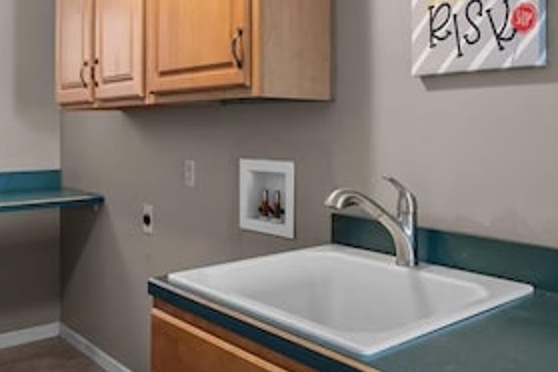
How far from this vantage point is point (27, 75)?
3.56m

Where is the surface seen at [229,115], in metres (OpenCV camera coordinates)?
(-0.19, -0.28, 2.28)

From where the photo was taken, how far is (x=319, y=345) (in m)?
1.04

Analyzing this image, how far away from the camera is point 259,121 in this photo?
7.02 feet

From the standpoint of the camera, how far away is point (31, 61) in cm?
357

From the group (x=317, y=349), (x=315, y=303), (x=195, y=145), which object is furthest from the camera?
(x=195, y=145)

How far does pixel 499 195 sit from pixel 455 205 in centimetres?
13

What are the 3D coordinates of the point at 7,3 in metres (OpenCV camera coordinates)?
(-1.56, -1.07, 3.43)

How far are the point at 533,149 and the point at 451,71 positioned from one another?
279 mm

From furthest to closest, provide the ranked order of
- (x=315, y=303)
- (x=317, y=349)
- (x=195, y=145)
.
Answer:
(x=195, y=145)
(x=315, y=303)
(x=317, y=349)

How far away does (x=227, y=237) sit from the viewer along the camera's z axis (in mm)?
2352

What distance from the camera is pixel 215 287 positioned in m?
1.49

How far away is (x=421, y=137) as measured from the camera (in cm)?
159

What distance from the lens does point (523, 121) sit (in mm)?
1357

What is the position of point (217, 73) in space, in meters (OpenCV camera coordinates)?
(-0.18, -0.34, 1.74)

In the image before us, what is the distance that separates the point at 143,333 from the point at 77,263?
34.1 inches

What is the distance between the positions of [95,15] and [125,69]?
1.24ft

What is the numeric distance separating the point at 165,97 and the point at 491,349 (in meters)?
1.39

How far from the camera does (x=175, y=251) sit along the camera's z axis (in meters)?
2.66

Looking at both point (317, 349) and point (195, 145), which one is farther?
point (195, 145)

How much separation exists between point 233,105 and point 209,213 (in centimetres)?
46
